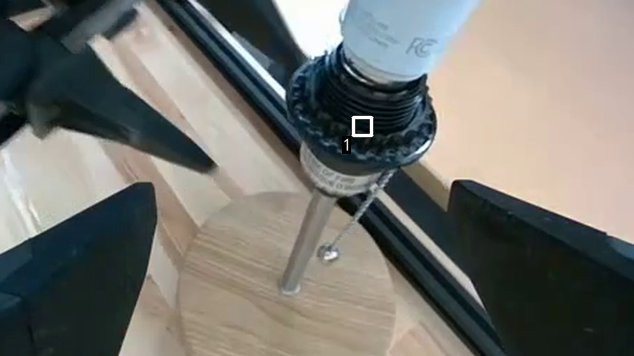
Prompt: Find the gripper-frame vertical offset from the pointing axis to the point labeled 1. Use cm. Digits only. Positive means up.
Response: 0.4

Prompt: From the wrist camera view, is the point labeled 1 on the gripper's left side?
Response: No.

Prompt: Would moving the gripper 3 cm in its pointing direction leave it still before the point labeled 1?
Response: Yes.

